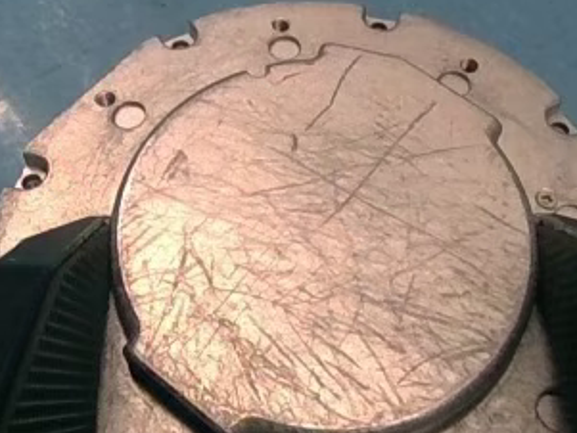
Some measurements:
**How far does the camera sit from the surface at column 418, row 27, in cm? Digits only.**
12.7

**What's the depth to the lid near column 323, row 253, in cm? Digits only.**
9.8

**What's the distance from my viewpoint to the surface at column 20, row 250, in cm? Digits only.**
8.8

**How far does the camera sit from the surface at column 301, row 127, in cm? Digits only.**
10.8

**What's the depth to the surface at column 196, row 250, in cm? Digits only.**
9.8

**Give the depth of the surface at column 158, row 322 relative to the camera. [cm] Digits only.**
9.3

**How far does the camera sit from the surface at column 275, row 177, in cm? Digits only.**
10.3

